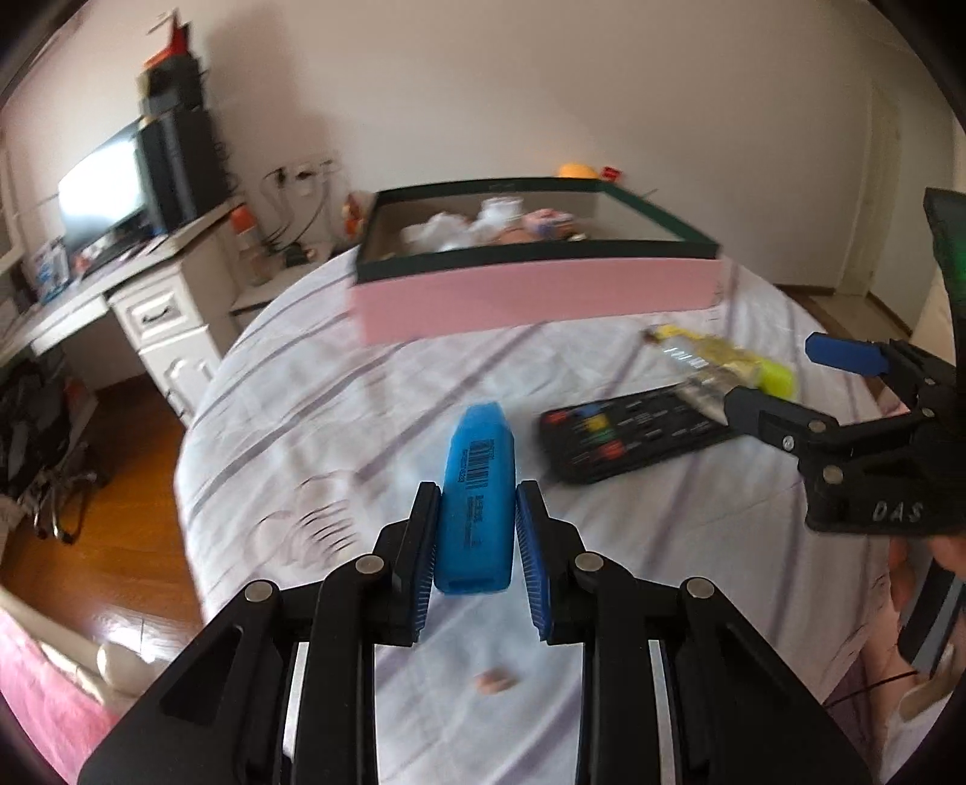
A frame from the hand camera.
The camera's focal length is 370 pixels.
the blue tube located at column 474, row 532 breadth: 2 cm
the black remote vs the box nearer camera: the black remote
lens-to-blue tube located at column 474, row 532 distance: 10 cm
